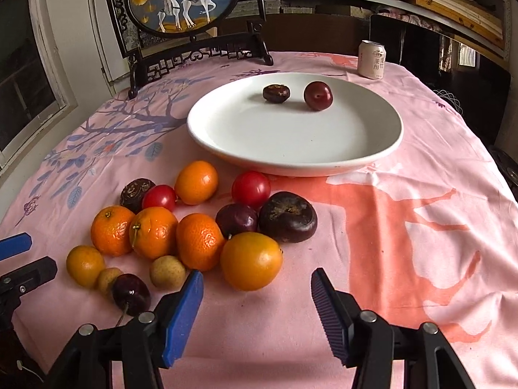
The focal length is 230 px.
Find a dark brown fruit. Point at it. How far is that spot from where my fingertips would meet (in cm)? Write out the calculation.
Where the fingertips would meet: pixel (260, 278), depth ~ 12.9 cm
Dark brown fruit: pixel (287, 217), depth ~ 15.0 cm
Forward = object depth - fingertip depth = 15.0 - 12.9 = 2.1 cm
Right of the fingertips ~ 1.8 cm
Down from the fingertips ~ -3.6 cm
Straight-line distance = sqrt(forward**2 + right**2 + down**2) = sqrt(2.1**2 + 1.8**2 + (-3.6)**2) = 4.5 cm
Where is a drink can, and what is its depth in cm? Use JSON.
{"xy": [372, 52], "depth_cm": 34.5}
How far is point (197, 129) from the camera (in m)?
0.22
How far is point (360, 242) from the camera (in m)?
0.15
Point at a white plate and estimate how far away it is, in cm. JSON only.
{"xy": [293, 139], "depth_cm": 23.3}
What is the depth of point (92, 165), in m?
0.27
